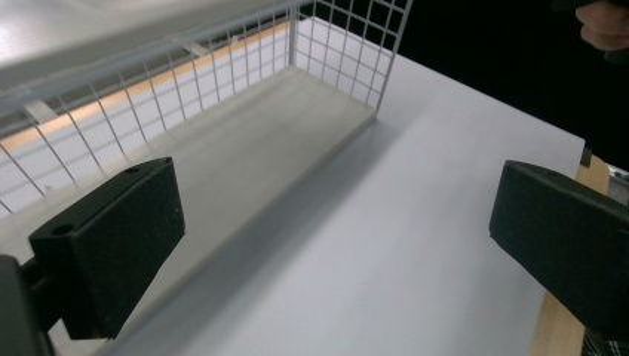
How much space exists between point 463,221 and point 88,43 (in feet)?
1.119

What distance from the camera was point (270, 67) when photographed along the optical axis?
1.574 ft

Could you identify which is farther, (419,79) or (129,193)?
(419,79)

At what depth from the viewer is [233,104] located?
1.311 feet

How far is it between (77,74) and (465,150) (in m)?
0.408

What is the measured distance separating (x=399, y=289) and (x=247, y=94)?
29.5cm

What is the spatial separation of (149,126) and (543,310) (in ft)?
1.463

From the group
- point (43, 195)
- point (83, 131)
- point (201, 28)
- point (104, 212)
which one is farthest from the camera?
point (83, 131)

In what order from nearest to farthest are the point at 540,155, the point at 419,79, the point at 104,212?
the point at 104,212 → the point at 540,155 → the point at 419,79

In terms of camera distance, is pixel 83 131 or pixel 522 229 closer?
pixel 522 229

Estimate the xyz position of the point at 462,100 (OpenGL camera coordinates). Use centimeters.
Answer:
(22.5, 11.9, -49.0)

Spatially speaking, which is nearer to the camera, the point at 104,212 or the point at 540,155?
the point at 104,212

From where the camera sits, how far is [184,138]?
352 millimetres

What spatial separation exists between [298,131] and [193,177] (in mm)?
130

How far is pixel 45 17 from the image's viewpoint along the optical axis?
126mm

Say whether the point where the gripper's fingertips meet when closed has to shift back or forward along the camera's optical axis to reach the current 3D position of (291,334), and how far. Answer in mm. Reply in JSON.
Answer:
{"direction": "forward", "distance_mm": 140}

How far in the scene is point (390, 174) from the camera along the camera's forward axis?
37.3 cm

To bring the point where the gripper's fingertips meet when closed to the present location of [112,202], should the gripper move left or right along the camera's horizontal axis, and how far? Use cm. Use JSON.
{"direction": "left", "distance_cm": 4.6}

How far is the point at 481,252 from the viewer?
0.316 metres

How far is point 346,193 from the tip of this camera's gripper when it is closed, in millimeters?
242

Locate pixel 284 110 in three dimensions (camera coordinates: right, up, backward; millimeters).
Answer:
(-38, 84, -401)

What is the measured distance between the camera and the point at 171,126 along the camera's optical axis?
0.377 m

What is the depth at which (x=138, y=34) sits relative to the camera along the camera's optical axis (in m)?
0.131

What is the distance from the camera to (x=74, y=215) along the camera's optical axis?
0.061m

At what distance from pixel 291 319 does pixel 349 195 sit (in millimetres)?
142

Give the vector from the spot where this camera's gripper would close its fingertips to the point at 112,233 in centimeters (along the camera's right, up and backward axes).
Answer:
(-4.6, -1.6, 4.3)

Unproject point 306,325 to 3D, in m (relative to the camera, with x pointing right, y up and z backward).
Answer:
(-0.007, -0.116, -0.253)
